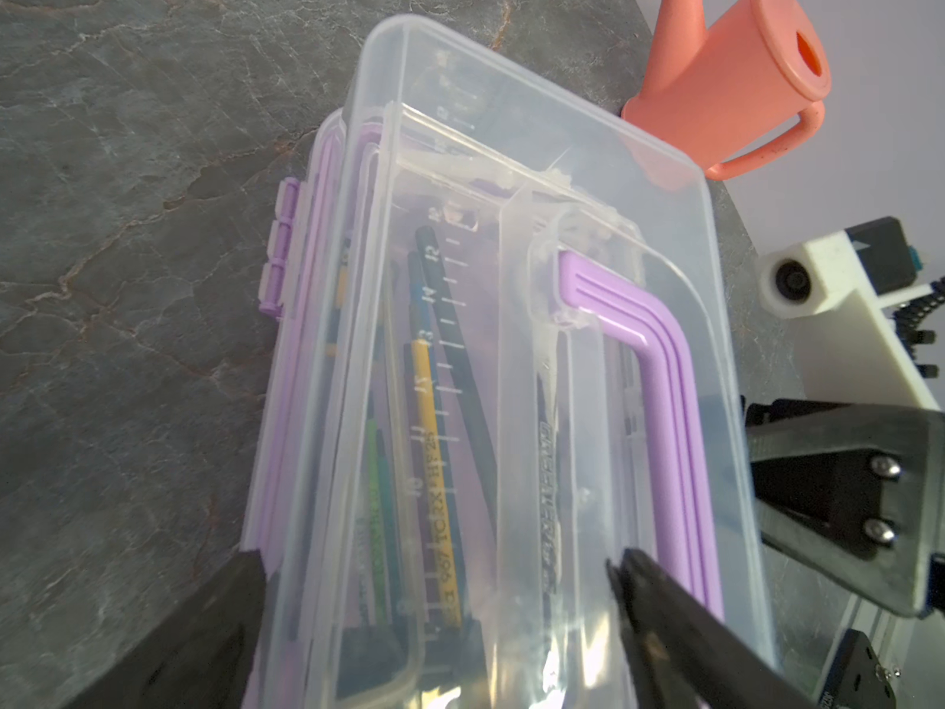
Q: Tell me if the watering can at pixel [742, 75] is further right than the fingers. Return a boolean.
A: True
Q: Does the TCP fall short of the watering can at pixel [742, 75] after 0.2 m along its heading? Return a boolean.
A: True
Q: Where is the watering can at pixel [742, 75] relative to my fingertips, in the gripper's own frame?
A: Right by 0.233 m, then up by 0.125 m, then forward by 0.286 m
